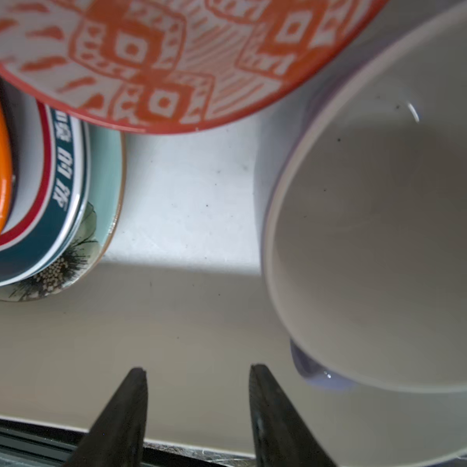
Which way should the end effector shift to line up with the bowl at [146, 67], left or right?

Left.

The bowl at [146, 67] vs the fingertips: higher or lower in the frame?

Higher.

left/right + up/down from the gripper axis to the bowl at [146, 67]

Left by 14 millimeters, up by 93 millimeters.

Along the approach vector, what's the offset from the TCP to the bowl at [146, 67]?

29 millimeters.

